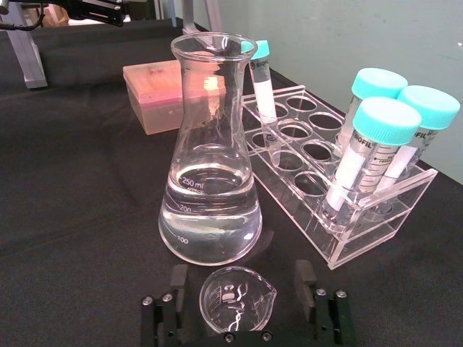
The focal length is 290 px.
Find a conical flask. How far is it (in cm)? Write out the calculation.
Position in the image: (210, 181)
Endpoints: (210, 32), (210, 266)
Size in pixels = 266 − 32 = 234 px
True size ≈ 15.7 cm
Distance = focal length × true size / size in pixels = 290 × 15.7 / 234 = 19.5 cm
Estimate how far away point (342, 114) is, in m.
0.411
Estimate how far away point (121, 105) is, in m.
0.391
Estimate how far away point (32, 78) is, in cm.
40.5
